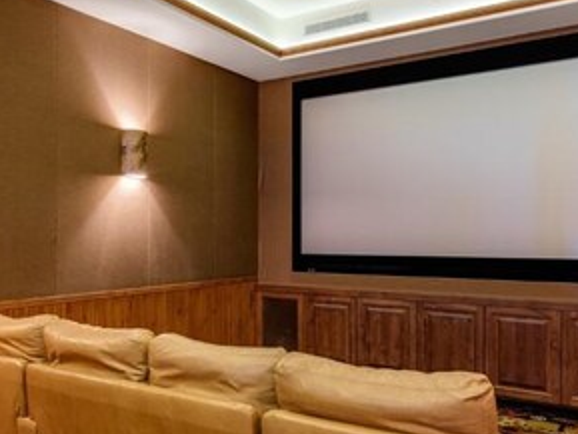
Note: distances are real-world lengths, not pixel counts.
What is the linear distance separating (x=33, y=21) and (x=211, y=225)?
2.42 m

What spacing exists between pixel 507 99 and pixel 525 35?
0.51 meters

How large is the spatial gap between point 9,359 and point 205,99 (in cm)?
349

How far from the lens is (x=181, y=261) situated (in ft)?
17.1

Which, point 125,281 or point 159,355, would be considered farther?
point 125,281

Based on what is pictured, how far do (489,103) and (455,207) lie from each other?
0.90m

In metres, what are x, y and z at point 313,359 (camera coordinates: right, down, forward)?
(0.07, 0.47, 1.94)

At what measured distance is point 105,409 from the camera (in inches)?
87.6

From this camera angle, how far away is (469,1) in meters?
4.79

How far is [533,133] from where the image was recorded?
4.91 meters

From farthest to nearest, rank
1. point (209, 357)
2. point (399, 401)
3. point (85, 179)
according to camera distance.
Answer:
point (85, 179) > point (209, 357) > point (399, 401)

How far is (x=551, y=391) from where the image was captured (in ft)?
14.9

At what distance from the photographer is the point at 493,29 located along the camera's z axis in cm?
478

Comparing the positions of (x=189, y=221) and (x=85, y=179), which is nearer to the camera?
(x=85, y=179)

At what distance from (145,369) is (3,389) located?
87 centimetres

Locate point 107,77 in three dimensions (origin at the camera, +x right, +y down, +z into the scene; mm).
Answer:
(-1439, -1091, 4498)

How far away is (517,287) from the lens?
4.92 m

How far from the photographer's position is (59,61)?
4.10 meters

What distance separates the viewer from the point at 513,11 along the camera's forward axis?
4.48 m

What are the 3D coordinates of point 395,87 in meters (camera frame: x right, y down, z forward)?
(0.95, -1.19, 5.54)

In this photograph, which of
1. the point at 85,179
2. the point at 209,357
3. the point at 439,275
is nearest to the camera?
the point at 209,357

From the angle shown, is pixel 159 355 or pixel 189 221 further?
pixel 189 221

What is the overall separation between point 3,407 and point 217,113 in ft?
12.1
